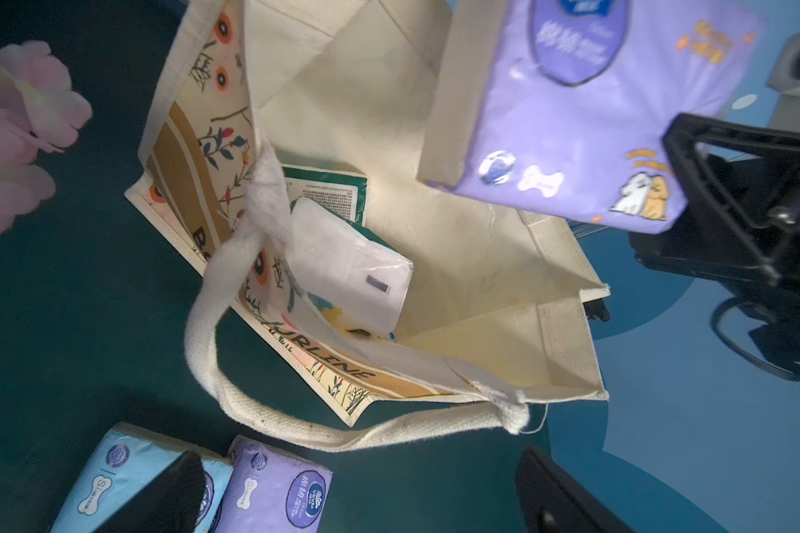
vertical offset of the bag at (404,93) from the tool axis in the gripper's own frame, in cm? 8.8 centimeters up
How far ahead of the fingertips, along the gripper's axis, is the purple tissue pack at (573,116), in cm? ~7.5 centimeters
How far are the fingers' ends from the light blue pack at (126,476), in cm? ~24.0 centimeters
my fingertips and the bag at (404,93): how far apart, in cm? ~24.4 centimeters
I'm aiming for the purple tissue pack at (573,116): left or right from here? right
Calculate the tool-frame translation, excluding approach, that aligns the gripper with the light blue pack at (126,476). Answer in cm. 17.4 centimeters left, 14.6 centimeters down
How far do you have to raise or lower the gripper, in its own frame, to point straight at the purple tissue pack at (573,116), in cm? 8.0 centimeters up
